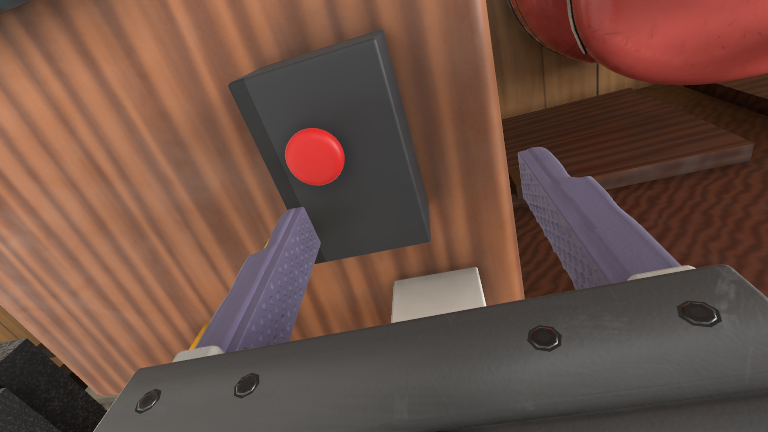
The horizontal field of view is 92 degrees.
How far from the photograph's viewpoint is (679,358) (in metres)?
0.047

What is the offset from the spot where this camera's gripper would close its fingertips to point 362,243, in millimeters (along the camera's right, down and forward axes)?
(-25, 23, 81)

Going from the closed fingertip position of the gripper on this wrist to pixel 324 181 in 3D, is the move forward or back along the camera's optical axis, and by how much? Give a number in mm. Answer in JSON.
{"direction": "forward", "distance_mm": 26}

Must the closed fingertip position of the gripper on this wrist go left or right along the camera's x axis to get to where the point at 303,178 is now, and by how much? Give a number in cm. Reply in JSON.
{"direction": "left", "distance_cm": 5.0}

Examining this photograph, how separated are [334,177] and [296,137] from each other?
2.5 cm

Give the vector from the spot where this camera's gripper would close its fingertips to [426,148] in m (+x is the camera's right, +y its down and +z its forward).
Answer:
(0.018, -0.039, 0.098)

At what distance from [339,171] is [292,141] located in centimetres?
2.5

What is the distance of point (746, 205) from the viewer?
0.511 meters

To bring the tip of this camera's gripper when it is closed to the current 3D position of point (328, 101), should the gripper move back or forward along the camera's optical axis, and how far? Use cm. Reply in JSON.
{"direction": "forward", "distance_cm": 3.7}

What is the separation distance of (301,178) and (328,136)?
0.082 feet

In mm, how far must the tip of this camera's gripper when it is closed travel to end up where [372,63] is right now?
74

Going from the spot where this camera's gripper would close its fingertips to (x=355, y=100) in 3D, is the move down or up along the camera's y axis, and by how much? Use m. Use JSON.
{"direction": "up", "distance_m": 0.052}

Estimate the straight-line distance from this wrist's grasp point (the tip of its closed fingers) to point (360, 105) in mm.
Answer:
66

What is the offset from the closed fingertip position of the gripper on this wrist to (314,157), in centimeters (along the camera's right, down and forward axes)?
(-4.3, -2.1, 2.0)

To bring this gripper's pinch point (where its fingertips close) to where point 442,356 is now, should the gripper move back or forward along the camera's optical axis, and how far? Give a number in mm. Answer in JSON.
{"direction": "back", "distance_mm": 94}

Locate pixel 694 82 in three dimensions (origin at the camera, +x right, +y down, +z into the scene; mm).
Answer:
(450, -194, 537)

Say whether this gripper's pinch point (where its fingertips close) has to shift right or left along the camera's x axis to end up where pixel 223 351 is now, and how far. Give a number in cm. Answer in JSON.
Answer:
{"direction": "left", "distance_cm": 5.1}

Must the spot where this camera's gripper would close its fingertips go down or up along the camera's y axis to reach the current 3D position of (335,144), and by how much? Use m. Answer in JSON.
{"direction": "up", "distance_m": 0.027}

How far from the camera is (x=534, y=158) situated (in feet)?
0.424

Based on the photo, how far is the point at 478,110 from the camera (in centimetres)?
23.5
